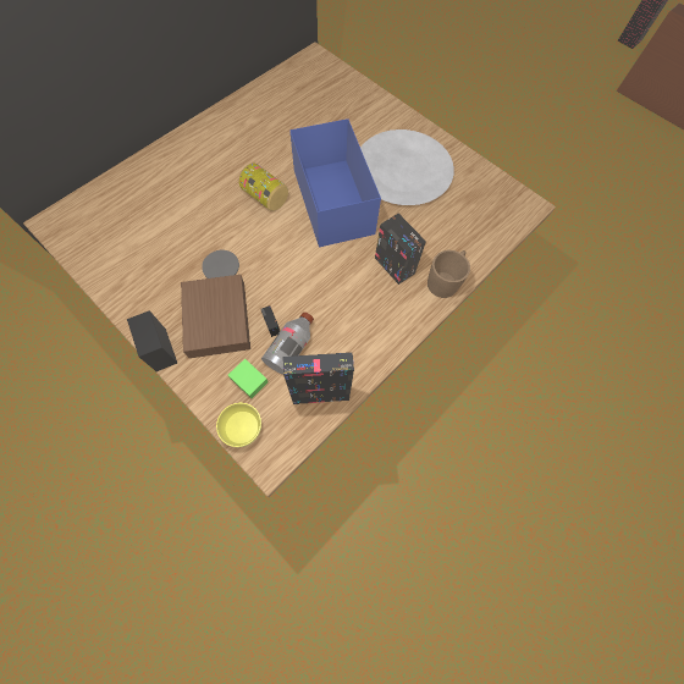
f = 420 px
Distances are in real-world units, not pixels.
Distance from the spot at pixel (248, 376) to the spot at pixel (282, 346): 0.098 m
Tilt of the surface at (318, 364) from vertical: 90°
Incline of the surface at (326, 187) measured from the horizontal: 0°
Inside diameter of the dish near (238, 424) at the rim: 0.085 m
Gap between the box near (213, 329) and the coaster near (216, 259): 0.013 m
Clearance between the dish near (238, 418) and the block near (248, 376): 0.019 m
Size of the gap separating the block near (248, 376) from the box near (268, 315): 0.079 m
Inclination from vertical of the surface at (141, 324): 90°
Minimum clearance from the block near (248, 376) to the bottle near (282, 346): 0.022 m
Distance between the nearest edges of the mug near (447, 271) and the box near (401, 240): 0.029 m
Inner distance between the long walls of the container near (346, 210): 0.146 m
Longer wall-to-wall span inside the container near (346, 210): 0.254 m
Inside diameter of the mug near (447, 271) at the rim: 0.077 m
